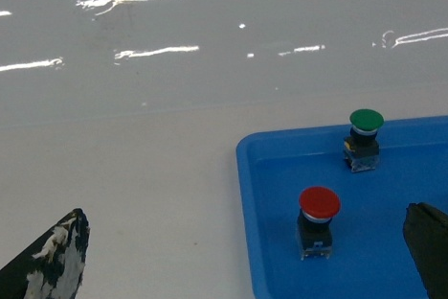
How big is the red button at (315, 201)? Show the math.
Physical span ≈ 3.6 cm
Endpoints: (301, 196), (339, 209)
Span in the image = √((339 − 301)² + (209 − 196)²) = 40 px
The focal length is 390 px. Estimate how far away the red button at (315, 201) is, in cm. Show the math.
Depth = focal length × physical span / span in the image = 390 × 3.6 / 40 = 35.1 cm
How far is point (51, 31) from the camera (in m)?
0.635
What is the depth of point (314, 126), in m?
0.581
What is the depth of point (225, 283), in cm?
38.9
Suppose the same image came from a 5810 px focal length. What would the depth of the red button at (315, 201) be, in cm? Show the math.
Depth = focal length × physical span / span in the image = 5810 × 3.6 / 40 = 522.9 cm
